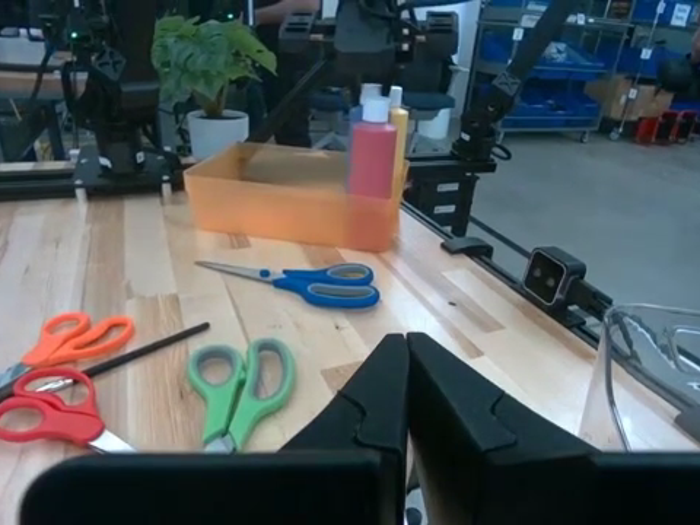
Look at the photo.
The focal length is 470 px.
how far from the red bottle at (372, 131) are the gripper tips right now approx. 412 millimeters
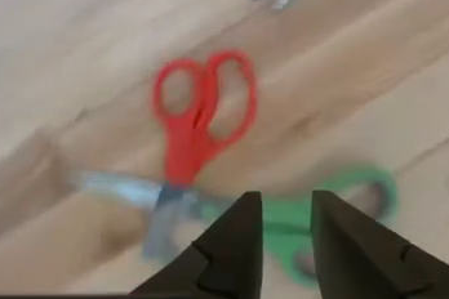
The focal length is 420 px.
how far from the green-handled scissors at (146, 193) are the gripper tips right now approx. 148 millimeters
